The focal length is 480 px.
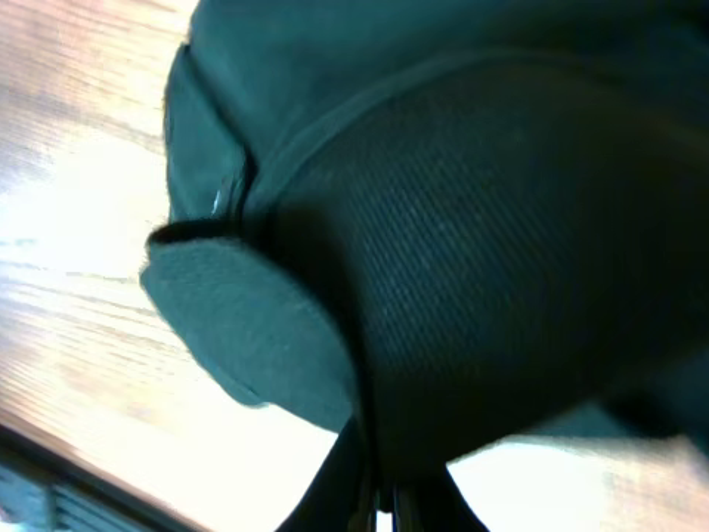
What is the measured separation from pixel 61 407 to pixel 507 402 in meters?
0.395

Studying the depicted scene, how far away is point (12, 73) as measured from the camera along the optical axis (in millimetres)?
264

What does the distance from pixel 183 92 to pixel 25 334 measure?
0.251 m

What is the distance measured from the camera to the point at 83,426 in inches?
14.97

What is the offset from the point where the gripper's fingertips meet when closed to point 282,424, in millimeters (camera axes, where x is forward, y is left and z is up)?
(197, 48, -61)

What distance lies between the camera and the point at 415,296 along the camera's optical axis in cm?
9.6

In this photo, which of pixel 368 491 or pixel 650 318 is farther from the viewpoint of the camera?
pixel 650 318

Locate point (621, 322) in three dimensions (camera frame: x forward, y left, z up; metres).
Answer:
(0.094, -0.054, -0.012)

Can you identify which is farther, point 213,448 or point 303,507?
point 213,448

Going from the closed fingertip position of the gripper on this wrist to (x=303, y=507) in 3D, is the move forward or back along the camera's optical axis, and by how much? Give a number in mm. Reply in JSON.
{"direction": "back", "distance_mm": 35}

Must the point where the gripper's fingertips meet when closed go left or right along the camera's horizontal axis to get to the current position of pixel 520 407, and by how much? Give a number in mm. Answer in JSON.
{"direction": "right", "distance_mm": 27}

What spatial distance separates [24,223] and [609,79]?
0.333 metres

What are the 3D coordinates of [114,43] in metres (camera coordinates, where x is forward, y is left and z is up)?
(0.232, 0.113, 0.105)

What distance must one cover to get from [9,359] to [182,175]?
0.870 ft

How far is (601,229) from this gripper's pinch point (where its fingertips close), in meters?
0.062

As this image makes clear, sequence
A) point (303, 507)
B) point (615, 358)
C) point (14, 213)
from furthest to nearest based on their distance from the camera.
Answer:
point (14, 213)
point (615, 358)
point (303, 507)

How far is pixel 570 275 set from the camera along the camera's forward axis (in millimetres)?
94

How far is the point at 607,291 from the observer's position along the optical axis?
0.094m

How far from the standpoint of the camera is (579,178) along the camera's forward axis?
0.100 metres

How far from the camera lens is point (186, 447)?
13.33 inches

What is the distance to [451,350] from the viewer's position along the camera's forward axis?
0.092 m

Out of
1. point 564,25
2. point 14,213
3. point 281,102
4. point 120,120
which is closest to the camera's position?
point 564,25

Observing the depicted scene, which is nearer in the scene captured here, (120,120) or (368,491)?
(368,491)

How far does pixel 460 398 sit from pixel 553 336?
0.022m

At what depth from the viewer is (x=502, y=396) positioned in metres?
0.092

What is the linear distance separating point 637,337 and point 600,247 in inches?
0.78

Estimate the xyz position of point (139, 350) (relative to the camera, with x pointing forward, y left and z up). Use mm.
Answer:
(317, 138, -55)
